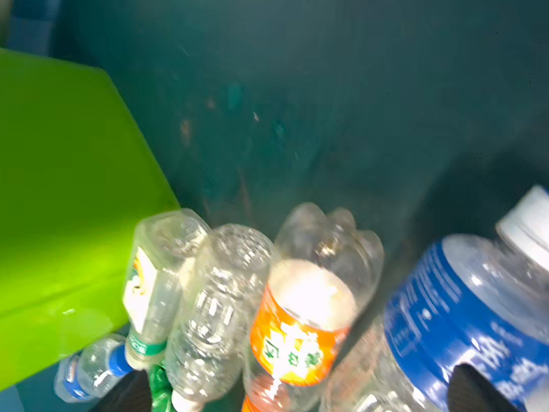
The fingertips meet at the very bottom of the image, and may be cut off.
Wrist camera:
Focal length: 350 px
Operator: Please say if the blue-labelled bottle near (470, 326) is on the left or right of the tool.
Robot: right
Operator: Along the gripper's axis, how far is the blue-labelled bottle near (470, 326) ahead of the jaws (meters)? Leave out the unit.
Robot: 0.033
